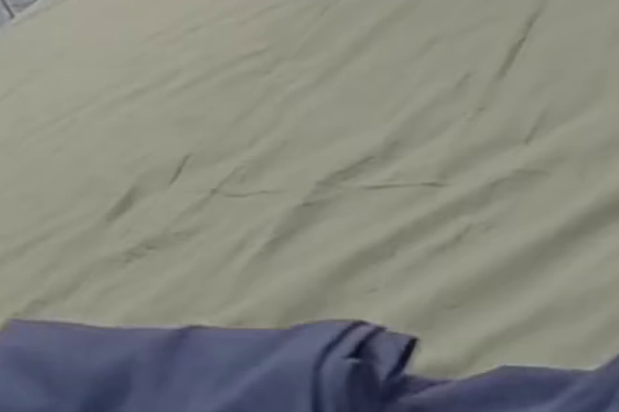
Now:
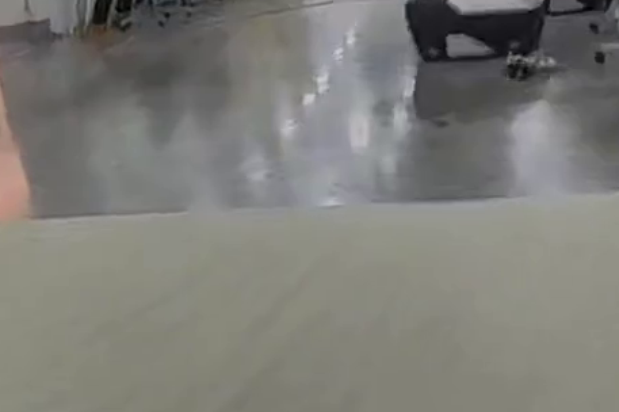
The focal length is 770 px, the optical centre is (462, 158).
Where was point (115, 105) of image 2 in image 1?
out of view
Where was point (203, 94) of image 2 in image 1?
out of view
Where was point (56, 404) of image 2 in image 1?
[274, 8]
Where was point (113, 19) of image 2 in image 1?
out of view
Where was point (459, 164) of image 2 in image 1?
out of view
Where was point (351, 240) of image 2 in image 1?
out of view
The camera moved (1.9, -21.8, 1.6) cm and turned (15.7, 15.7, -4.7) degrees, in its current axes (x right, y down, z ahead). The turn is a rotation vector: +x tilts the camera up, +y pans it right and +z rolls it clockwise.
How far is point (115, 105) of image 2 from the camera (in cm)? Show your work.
Match in image 1: out of view, so can't triangulate
Estimated depth: about 407.6 cm
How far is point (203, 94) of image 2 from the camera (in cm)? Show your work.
Match in image 1: out of view, so can't triangulate
Estimated depth: about 409.0 cm
